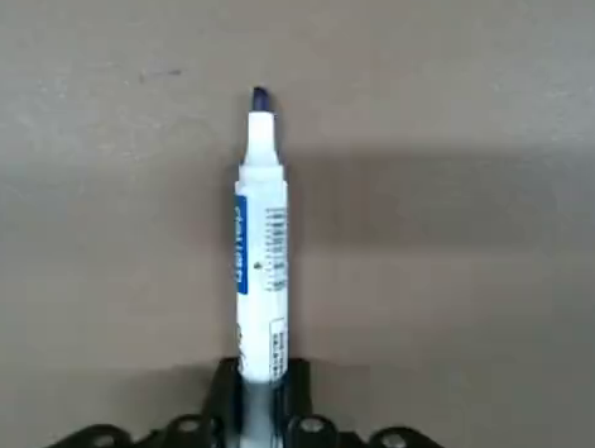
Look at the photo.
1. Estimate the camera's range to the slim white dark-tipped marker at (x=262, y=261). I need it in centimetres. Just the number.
13.4
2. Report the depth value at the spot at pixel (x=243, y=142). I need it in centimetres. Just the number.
14.5
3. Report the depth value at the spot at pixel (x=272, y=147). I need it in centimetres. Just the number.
13.7
